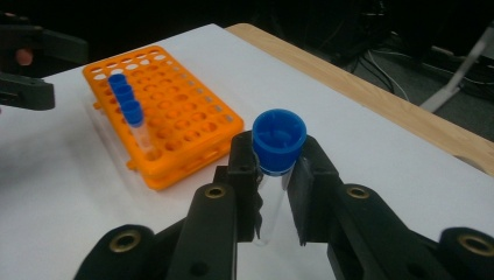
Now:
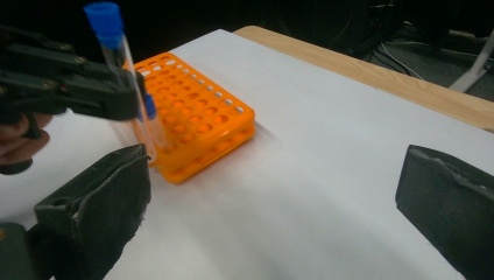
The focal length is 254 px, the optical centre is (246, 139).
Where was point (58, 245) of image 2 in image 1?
on the gripper
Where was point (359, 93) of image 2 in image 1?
[346, 110]
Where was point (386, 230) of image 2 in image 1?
hidden
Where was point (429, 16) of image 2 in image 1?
[415, 30]
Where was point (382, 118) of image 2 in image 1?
[367, 137]
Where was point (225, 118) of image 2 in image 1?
[214, 126]
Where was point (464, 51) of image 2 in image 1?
[442, 68]
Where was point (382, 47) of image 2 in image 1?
[369, 54]
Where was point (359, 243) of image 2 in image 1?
hidden
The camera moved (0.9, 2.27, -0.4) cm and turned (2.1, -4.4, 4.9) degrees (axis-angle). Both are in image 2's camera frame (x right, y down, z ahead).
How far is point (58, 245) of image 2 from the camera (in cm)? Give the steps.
Same point in image 1: it moves with the camera, so can't triangulate
Estimated depth ~ 5.6 cm
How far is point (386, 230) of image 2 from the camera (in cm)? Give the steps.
Same point in image 1: hidden, so can't triangulate
Estimated depth ~ 23.0 cm
